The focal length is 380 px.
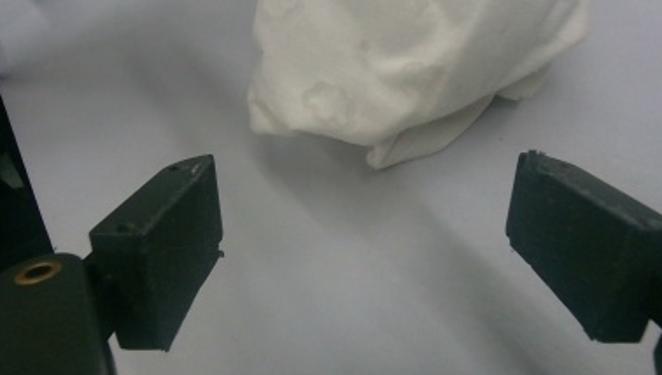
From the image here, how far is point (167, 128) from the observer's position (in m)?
0.220

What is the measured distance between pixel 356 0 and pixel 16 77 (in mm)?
312

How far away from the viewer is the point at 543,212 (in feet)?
0.283

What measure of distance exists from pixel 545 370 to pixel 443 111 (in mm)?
88

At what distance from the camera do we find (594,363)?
11.3cm

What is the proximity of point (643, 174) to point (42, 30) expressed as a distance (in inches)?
16.60

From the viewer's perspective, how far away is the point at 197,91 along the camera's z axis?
0.742 ft

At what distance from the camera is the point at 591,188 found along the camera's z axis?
77 mm

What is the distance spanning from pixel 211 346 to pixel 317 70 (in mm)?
115

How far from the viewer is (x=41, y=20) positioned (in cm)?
33.2

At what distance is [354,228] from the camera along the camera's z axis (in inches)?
6.22

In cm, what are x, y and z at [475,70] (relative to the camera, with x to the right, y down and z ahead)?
(4.8, -3.9, 12.4)

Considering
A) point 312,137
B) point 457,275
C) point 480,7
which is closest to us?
point 480,7

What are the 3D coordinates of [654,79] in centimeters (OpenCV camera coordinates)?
(12.7, -4.2, 14.6)

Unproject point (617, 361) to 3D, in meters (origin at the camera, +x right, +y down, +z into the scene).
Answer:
(0.085, 0.052, 0.112)

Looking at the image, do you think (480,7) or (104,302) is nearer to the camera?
(104,302)

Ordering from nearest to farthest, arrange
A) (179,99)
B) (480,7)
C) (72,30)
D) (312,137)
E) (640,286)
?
(640,286), (480,7), (312,137), (179,99), (72,30)

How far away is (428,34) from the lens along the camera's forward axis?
11.8 centimetres

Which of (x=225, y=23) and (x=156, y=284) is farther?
(x=225, y=23)

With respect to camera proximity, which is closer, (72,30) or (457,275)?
(457,275)

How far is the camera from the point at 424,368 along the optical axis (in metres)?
0.127

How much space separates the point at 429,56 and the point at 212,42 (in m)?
0.172
